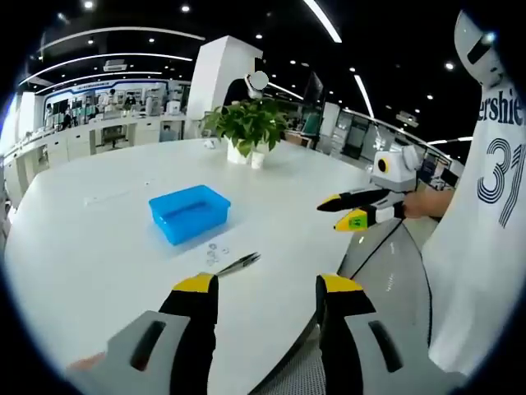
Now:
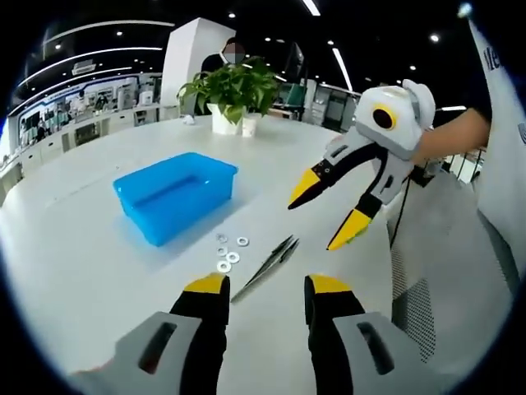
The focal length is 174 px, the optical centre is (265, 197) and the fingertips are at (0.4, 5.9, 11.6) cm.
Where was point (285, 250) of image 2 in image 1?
[247, 260]
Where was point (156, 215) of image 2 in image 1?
[176, 225]
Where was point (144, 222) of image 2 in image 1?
[168, 229]
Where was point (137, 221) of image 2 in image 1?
[163, 228]
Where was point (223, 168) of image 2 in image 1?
[222, 201]
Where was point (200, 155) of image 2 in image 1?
[209, 188]
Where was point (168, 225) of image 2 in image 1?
[183, 232]
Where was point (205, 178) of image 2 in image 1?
[210, 206]
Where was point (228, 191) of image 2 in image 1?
[224, 217]
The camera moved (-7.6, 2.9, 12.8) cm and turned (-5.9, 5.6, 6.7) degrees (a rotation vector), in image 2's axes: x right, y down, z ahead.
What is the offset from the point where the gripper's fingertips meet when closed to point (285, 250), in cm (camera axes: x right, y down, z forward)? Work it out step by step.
In image 1: (247, 260)
Lens distortion: small
Corrected for the turn = (247, 260) rotated by (5.9, -5.6, -6.7) degrees = (237, 244)
Shift in x = 237 - 285 = -48 px
Pixels from centre = 237 - 265 = -28 px
Depth = (focal length * move right - pixels from centre * move ahead) / shift = (174 * (-7.6) - (-28) * 12.8) / (-48) = (-1322.4 - (-358.4)) / (-48) = -964 / (-48) = 20.1 cm
Right of the camera ~ 2.4 cm
Down from the camera ~ 6.3 cm
From the fingertips = (right, down, depth) - fingertips = (2.4, 6.3, 20.1) - (0.4, 5.9, 11.6) = (2.0, 0.4, 8.5) cm
Would closing now pinch that exact spot? no
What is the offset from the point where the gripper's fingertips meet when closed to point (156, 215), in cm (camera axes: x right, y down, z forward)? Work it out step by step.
In image 1: (176, 225)
Lens distortion: too large to triangulate
Depth by eye ~ 15.4 cm
Right of the camera ~ -11.3 cm
Down from the camera ~ 1.8 cm
From the fingertips = (right, down, depth) - fingertips = (-11.3, 1.8, 15.4) - (0.4, 5.9, 11.6) = (-11.7, -4.1, 3.8) cm
Would closing now pinch that exact spot? no
